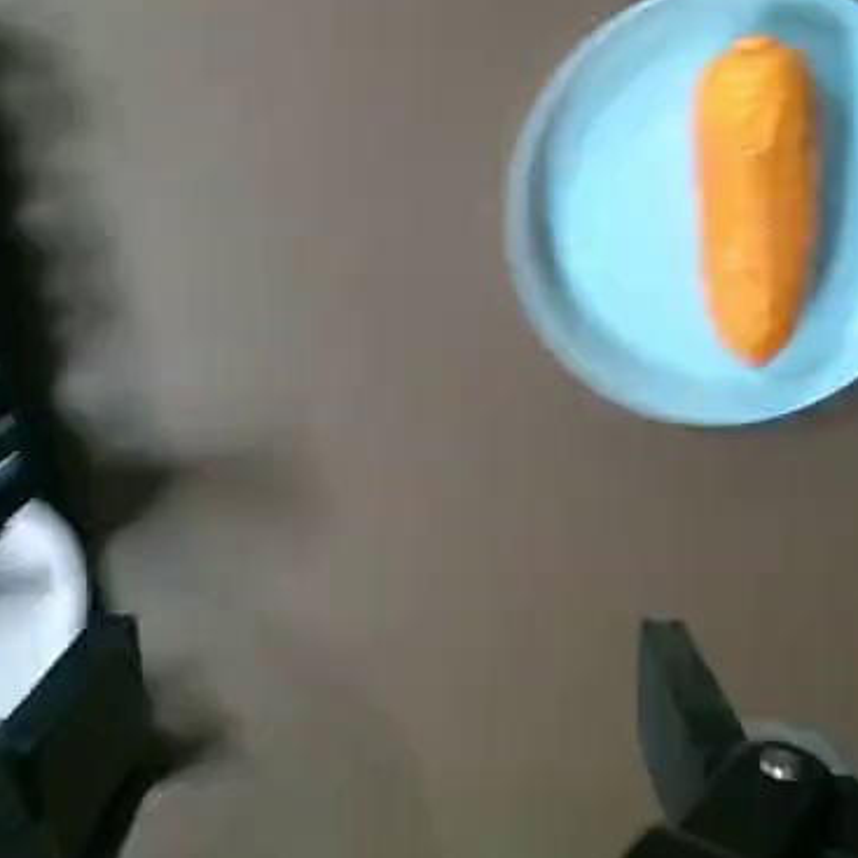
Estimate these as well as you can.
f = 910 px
pale-blue plate position in the image ... [630, 288]
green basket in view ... Nope
